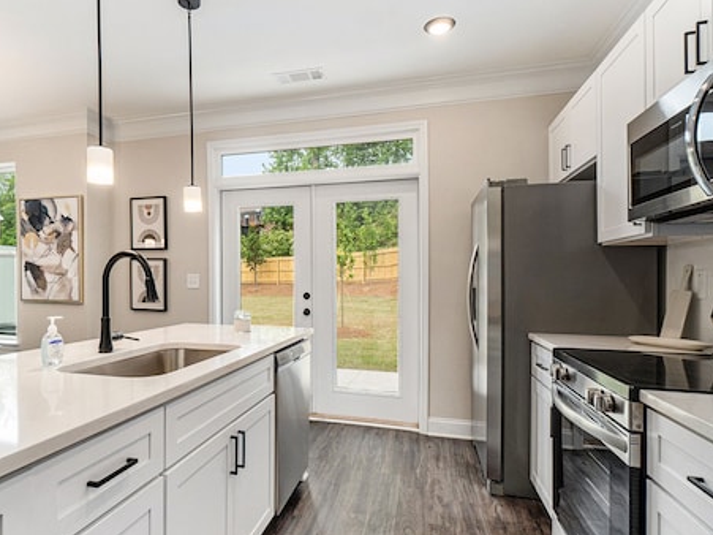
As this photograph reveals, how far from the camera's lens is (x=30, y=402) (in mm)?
977

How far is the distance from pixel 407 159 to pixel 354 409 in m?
2.13

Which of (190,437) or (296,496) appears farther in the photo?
(296,496)

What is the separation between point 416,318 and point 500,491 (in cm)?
142

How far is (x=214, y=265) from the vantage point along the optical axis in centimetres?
391

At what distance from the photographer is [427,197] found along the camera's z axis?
140 inches

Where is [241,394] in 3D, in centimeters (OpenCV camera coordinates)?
(-46, 51, 167)

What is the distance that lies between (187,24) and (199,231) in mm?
1793

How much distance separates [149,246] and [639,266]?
3.81 metres

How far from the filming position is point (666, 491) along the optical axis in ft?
4.09

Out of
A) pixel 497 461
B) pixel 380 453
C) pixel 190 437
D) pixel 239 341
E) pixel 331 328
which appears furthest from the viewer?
pixel 331 328

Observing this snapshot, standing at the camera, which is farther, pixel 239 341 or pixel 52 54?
pixel 52 54

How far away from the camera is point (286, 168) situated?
3871 millimetres

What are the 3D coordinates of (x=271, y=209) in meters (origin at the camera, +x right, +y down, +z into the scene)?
(-0.79, -0.52, 3.92)

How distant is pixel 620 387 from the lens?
1.42 metres

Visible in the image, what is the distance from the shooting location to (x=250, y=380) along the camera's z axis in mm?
1774

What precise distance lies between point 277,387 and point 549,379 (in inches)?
51.8

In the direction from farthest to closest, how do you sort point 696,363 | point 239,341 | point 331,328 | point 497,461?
point 331,328 > point 497,461 > point 239,341 > point 696,363

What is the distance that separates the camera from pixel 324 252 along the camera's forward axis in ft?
12.4

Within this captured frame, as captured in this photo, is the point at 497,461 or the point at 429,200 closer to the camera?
the point at 497,461

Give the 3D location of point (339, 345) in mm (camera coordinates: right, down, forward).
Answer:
(-172, 680, 3765)

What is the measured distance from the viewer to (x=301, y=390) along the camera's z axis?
2408 mm

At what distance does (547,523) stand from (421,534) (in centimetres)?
67
